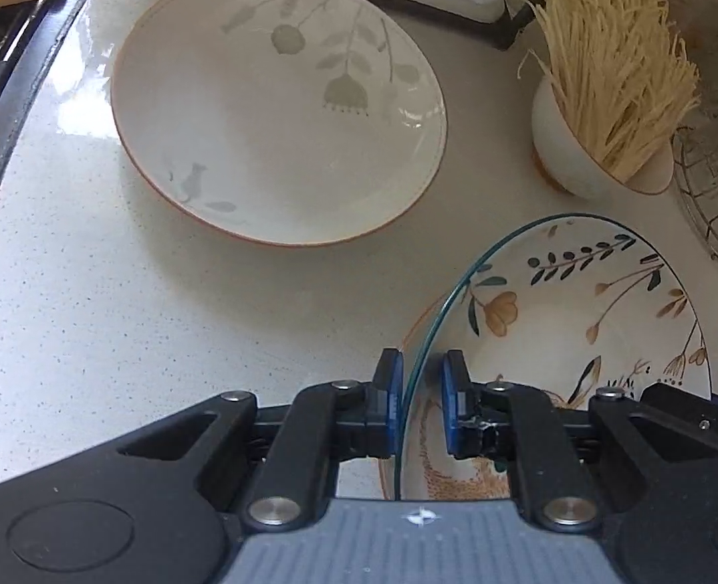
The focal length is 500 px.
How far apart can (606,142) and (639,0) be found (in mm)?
103

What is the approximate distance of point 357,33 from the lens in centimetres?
28.7

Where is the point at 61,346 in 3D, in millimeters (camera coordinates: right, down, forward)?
(-138, 28, 201)

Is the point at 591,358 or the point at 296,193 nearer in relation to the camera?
the point at 591,358

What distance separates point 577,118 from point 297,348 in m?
0.216

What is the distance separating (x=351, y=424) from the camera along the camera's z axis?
9.9 centimetres

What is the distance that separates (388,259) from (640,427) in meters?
0.197

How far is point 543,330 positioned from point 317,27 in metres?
0.229

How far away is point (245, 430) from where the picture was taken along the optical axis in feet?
0.298

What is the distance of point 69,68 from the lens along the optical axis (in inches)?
9.30

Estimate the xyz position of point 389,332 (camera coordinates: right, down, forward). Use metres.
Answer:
(0.015, 0.021, 0.259)

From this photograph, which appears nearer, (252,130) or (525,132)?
(252,130)

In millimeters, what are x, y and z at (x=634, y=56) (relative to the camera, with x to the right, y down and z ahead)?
(172, -148, 257)

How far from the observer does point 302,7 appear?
27.8 centimetres

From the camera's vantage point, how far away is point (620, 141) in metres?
0.294

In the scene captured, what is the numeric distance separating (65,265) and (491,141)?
0.905 ft

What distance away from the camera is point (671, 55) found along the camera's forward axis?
0.274 metres

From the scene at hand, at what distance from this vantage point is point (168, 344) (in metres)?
0.220

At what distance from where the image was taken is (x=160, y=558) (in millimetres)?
52

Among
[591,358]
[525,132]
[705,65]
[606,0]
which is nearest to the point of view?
[591,358]

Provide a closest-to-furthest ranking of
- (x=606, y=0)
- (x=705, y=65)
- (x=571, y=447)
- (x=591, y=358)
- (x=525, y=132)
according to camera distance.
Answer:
1. (x=571, y=447)
2. (x=591, y=358)
3. (x=606, y=0)
4. (x=525, y=132)
5. (x=705, y=65)

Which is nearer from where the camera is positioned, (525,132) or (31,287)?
(31,287)

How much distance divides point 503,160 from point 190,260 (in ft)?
0.705
